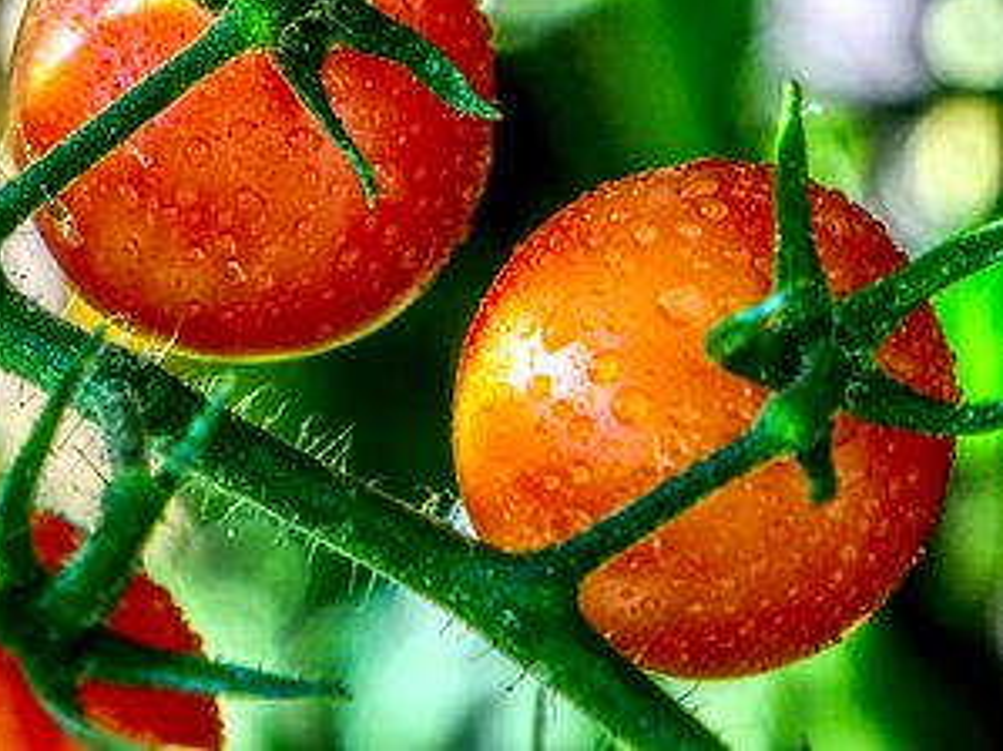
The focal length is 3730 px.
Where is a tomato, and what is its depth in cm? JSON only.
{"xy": [662, 410], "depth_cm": 20.4}
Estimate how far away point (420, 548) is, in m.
0.200
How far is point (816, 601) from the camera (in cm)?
20.9
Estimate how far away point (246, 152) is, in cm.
21.7
